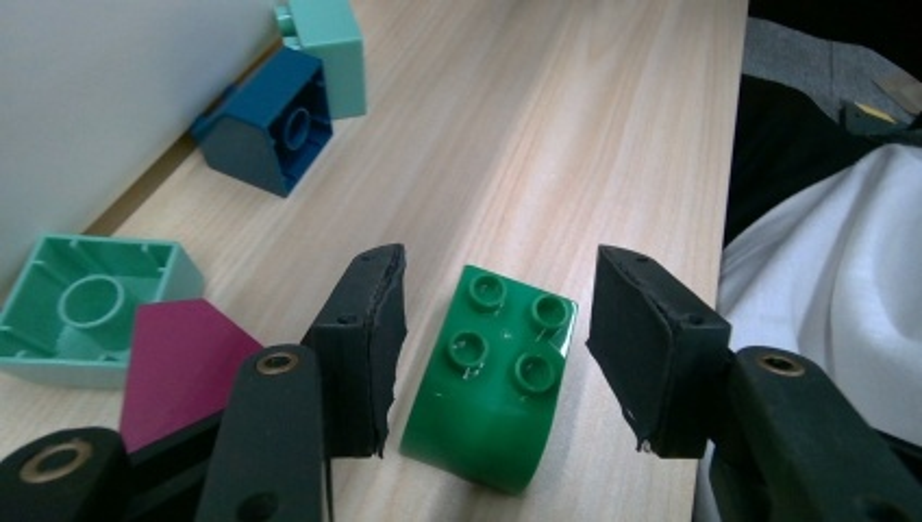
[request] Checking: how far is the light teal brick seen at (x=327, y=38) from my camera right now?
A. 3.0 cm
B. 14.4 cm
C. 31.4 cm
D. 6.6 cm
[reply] B
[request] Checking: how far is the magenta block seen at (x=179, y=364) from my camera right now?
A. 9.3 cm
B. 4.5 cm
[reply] A
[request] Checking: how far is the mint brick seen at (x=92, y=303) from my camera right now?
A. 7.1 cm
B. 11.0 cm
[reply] B
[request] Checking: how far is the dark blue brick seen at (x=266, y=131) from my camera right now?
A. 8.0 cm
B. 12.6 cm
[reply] B
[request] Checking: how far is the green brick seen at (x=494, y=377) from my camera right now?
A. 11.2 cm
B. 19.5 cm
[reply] A
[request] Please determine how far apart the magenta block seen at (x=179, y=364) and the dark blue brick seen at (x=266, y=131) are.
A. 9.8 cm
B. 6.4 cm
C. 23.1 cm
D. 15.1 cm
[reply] B
